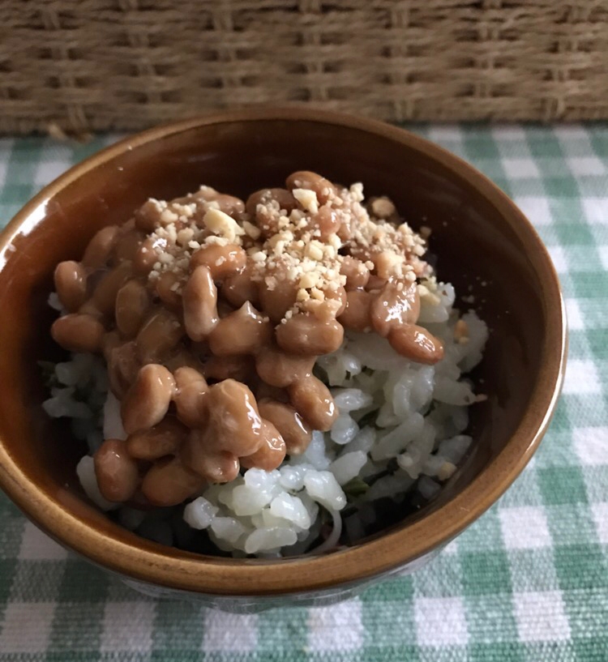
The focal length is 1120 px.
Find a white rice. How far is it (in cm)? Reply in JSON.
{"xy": [335, 462], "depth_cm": 22.1}
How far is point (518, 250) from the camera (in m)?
0.227
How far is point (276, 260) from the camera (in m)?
0.217
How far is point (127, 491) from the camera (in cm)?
20.6
